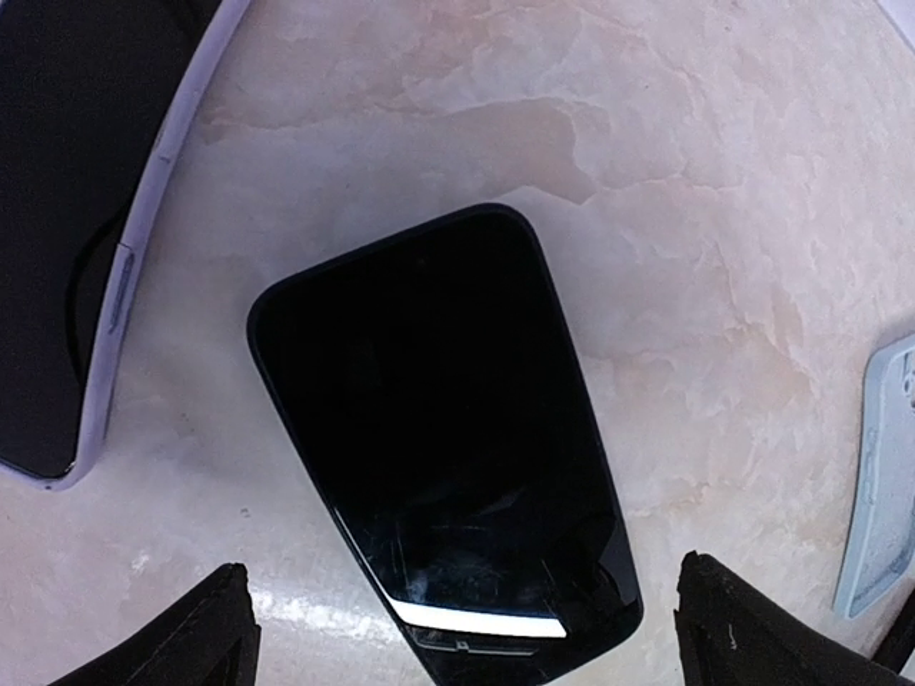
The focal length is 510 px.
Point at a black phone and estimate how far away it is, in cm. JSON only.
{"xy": [418, 360], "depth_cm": 11.7}
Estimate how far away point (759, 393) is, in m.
0.155
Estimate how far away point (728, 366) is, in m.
0.150
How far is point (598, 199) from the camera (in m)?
0.131
